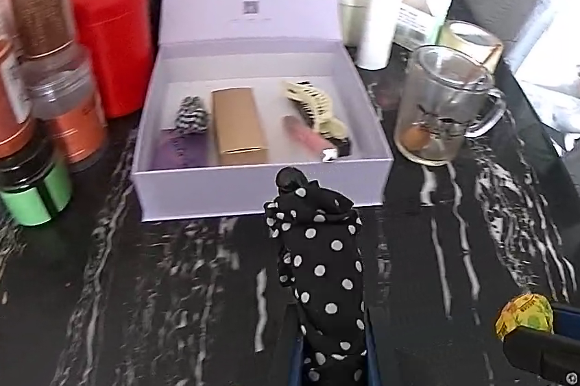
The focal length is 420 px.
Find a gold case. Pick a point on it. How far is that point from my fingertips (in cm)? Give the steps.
Where the fingertips would meet: pixel (329, 318), depth ≈ 13.1 cm
Gold case: pixel (240, 126), depth ≈ 39.0 cm
Forward = object depth - fingertip depth = 39.0 - 13.1 = 25.9 cm
Right of the fingertips ≈ -8.5 cm
Down from the fingertips ≈ -11.4 cm
Straight-line distance = √(forward² + right² + down²) = √(25.9² + (-8.5)² + (-11.4)²) = 29.5 cm
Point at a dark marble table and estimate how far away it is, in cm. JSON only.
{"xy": [127, 294], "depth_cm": 30.7}
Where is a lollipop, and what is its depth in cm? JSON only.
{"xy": [524, 316], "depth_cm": 16.4}
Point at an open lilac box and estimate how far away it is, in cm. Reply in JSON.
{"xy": [257, 185], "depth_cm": 35.3}
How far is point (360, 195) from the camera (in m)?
0.390
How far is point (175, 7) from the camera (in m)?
0.452
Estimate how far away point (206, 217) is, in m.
0.368
